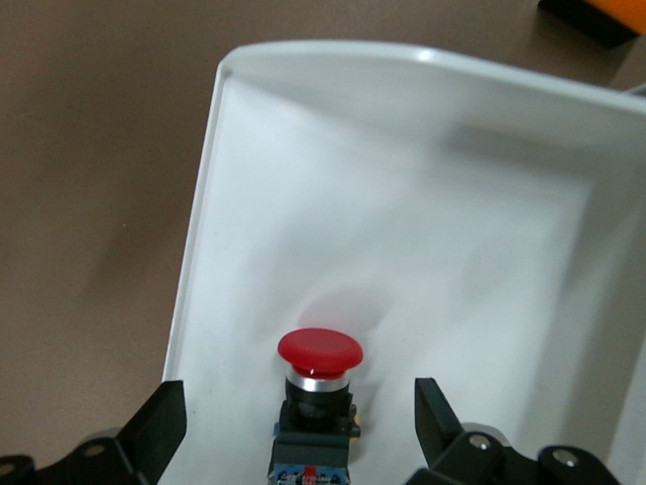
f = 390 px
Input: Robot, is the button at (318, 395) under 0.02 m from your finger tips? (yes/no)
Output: Yes
